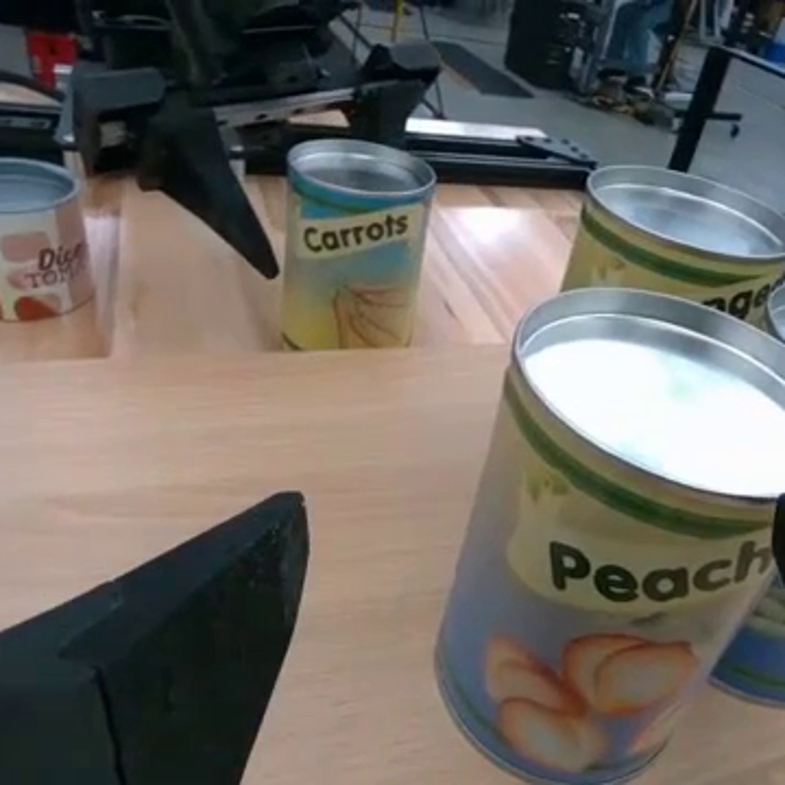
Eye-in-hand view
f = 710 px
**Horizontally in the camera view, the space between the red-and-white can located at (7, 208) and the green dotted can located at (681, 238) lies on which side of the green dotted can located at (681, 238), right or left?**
left

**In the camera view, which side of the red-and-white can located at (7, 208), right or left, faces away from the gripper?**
left

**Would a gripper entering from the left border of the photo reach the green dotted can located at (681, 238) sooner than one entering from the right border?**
no

